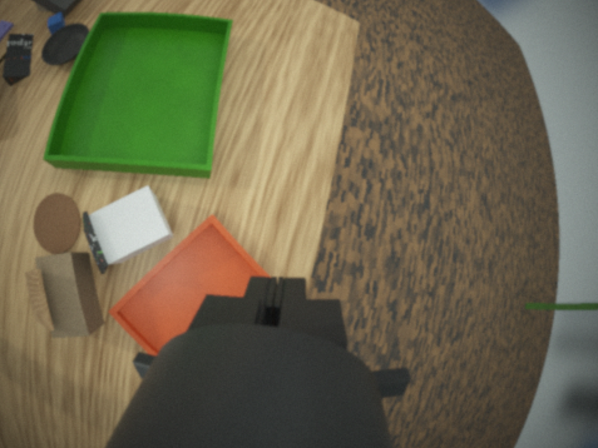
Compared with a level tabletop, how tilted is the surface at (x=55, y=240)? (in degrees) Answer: 0
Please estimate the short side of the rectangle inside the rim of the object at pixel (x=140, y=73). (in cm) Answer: 24.3
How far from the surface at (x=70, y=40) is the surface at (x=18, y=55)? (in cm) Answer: 12.2
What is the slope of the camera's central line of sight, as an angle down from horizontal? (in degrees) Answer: 68
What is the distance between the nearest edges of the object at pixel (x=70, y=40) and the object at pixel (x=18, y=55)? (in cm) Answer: 4.3
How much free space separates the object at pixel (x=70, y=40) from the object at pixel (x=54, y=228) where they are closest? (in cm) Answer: 22.7
